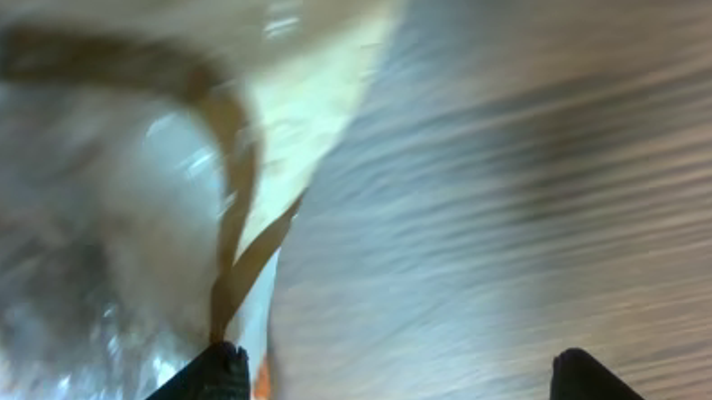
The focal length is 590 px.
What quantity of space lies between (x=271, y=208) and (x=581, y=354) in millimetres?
53

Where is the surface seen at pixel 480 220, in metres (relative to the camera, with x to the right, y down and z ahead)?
(0.022, 0.004, 0.102)

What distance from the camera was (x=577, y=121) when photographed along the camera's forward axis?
8.6cm

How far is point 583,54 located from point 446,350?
80mm

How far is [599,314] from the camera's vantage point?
0.129 metres

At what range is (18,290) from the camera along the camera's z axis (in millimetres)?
102

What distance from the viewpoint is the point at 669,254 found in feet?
0.372

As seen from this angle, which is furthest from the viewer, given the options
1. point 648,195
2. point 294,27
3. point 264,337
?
point 264,337

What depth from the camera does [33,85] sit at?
78 millimetres

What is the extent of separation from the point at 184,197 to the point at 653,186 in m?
0.078

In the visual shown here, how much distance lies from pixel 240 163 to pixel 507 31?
0.141 feet

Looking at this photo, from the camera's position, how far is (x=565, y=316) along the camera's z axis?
128 mm

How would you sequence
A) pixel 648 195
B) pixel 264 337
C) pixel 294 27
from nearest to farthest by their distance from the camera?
pixel 294 27 < pixel 648 195 < pixel 264 337

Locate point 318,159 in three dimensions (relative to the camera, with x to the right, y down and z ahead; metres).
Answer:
(-0.006, -0.006, 0.090)

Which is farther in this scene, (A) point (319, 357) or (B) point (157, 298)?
(A) point (319, 357)

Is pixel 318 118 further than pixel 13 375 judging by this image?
No

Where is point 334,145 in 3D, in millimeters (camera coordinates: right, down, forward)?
(-3, -8, 88)

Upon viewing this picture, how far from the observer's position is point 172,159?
0.087 meters

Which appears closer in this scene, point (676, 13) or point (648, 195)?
point (676, 13)

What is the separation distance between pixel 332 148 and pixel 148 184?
2.8 centimetres

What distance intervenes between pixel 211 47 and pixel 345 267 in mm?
50

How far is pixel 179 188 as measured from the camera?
3.56 inches

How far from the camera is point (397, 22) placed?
0.240ft
